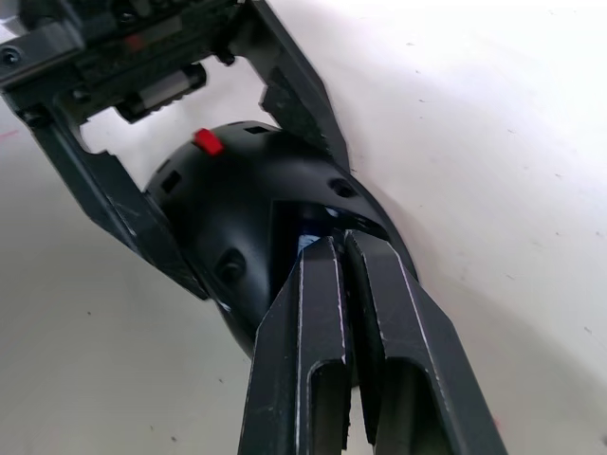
From the viewpoint of this photo, the point at 376,231 is 11.9 centimeters away.
The distance between the camera and the point at 271,24 comes out to 12.6 centimeters.
The actual distance between the point at 454,237 and the point at 271,24 is close to 10.1 centimeters.
The point at 324,245 has a depth from the camera of 8.5 centimeters.
Straight-line distance, the point at 482,279 to the point at 324,245: 7.6 centimeters.
Comparing how far the point at 454,237 and the point at 163,257 are from the camera, the nearer is the point at 163,257.
The camera is separated from the point at 291,81 by 12.9 centimeters.
The estimated depth of the point at 482,279 from the camera is 13.1 centimeters.
